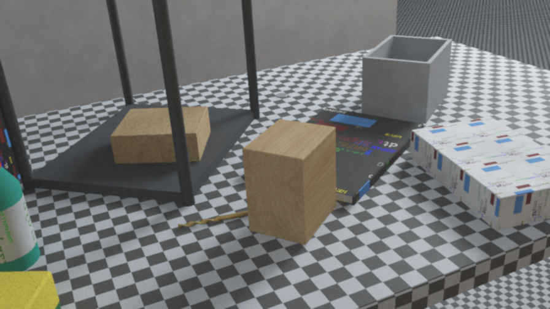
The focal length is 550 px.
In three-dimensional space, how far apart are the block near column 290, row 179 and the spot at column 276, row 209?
0.038 metres
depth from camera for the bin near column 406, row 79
0.741 metres
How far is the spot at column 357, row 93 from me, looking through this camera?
0.875 metres
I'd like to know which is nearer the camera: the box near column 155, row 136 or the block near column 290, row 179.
the block
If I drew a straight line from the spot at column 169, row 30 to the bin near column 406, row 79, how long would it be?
0.356 metres
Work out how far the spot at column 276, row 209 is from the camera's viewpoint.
0.515 metres
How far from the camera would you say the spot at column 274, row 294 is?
0.458 metres
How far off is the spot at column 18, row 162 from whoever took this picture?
0.629 metres
